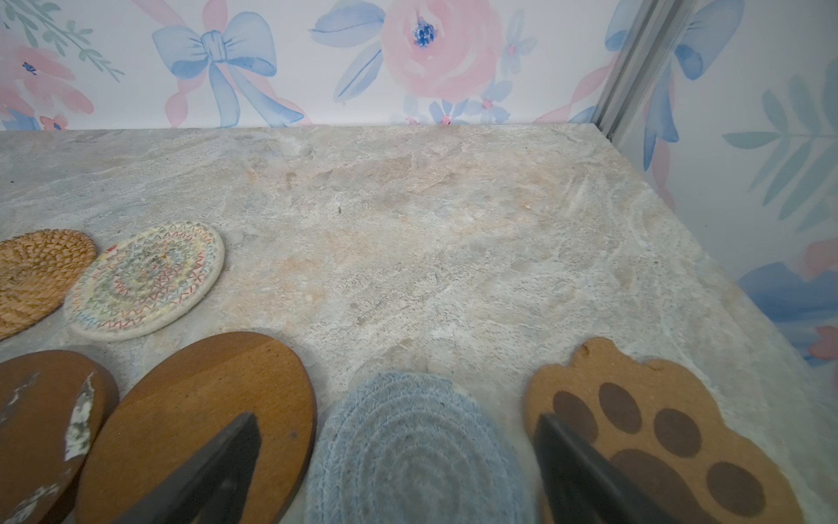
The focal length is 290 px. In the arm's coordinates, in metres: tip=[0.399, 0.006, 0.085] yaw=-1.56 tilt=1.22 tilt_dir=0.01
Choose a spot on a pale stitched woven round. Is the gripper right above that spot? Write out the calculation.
Pale stitched woven round: at (411, 459)
Spot straight below the gripper: (394, 473)
Error right in the image ≈ 0.008 m
Error up in the image ≈ 0.005 m
Image right, in the arm's axes = (cos(yaw), sin(yaw)) = (cos(-1.56), sin(-1.56)) = (0.011, -1.000)
Image up, in the arm's axes = (-sin(yaw), cos(yaw)) = (1.000, 0.011)
Move = error right · image right + error up · image up = 0.008 · (0.011, -1.000) + 0.005 · (1.000, 0.011) = (0.005, -0.008) m
New position = tip + move = (0.399, 0.006) + (0.005, -0.008) = (0.404, -0.002) m
Distance to move = √(0.005² + (-0.008)²) = 0.009 m
Lined up (within 0.02 m)? 0.009 < 0.02, so yes
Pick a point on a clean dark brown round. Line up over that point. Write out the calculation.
Clean dark brown round: at (618, 405)
Spot straight below the gripper: (394, 473)
Error right in the image ≈ 0.122 m
Error up in the image ≈ 0.027 m
Image right, in the arm's axes = (cos(yaw), sin(yaw)) = (cos(-1.56), sin(-1.56)) = (0.011, -1.000)
Image up, in the arm's axes = (-sin(yaw), cos(yaw)) = (1.000, 0.011)
Move = error right · image right + error up · image up = 0.122 · (0.011, -1.000) + 0.027 · (1.000, 0.011) = (0.028, -0.122) m
New position = tip + move = (0.399, 0.006) + (0.028, -0.122) = (0.427, -0.116) m
Distance to move = √(0.028² + (-0.122)²) = 0.125 m
Lined up before the move (within 0.02 m)? 0.125 ≥ 0.02, so no
